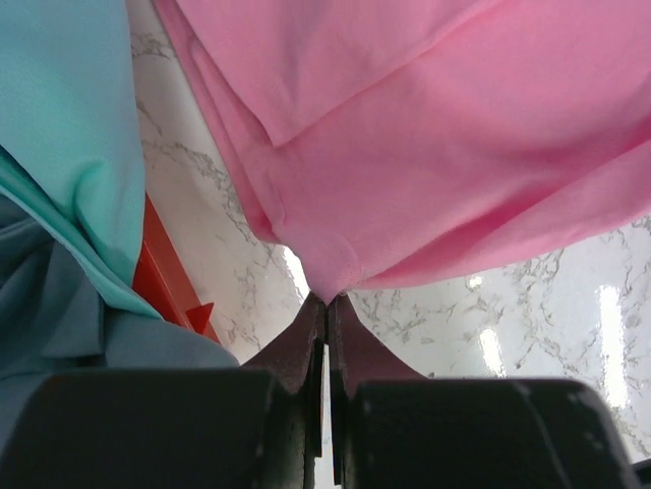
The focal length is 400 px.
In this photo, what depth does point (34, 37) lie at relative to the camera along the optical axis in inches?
5.12

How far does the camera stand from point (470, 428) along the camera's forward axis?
0.031 meters

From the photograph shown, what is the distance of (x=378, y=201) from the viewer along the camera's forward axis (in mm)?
227

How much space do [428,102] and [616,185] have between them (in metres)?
0.113

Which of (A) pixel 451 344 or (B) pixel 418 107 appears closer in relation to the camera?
(B) pixel 418 107

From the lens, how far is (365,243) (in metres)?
0.211

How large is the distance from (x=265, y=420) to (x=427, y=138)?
0.217 m

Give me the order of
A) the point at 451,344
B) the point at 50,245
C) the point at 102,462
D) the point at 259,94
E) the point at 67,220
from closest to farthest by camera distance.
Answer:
the point at 102,462 → the point at 67,220 → the point at 50,245 → the point at 259,94 → the point at 451,344

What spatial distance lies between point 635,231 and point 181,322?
0.997ft

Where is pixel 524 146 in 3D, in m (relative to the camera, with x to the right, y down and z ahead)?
(0.113, -0.058, 0.232)

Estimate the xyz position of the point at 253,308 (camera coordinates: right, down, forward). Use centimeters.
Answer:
(-5.4, 4.3, 27.6)

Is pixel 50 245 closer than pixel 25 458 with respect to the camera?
No

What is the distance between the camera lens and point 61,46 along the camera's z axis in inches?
5.37

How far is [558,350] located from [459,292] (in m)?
0.106

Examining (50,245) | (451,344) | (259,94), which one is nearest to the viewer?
(50,245)

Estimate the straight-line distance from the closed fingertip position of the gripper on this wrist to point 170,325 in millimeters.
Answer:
70

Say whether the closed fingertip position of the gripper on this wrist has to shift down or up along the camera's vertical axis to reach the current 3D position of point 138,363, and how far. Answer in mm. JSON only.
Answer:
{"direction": "down", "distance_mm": 28}

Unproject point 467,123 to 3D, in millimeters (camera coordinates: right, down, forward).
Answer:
(77, -69, 226)

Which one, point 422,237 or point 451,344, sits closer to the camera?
point 422,237

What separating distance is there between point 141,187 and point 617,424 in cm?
42.4

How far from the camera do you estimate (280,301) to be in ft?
0.904

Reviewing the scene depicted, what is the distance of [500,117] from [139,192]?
0.638 ft

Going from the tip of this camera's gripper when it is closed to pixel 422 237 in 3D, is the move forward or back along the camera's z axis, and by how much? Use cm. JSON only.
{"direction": "forward", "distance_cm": 6.7}

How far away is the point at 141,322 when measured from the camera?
6.57 inches

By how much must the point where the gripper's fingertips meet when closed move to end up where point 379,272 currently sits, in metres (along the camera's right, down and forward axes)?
(0.028, -0.004, 0.070)

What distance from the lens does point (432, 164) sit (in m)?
0.230

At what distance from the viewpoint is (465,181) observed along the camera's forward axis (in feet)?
0.743
